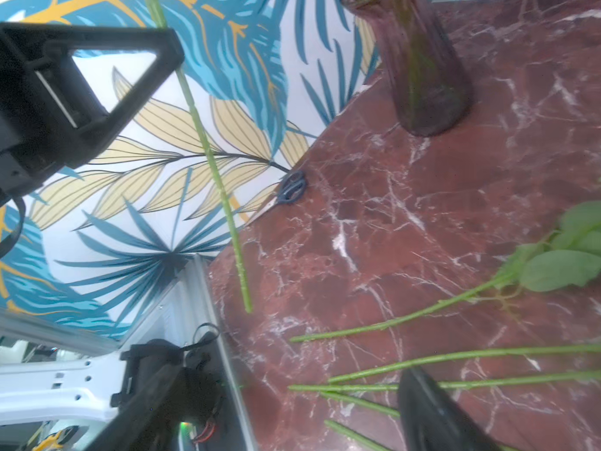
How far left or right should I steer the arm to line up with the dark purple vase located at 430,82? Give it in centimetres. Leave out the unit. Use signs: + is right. +18.4
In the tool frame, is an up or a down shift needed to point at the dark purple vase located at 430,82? up
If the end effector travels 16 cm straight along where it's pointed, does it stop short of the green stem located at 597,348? no
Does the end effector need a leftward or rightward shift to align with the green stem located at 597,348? right
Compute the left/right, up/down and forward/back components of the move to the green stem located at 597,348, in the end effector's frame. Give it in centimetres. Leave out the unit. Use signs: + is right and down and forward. (+24.6, +10.7, +10.3)
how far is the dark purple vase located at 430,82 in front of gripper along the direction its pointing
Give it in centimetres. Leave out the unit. 35.5
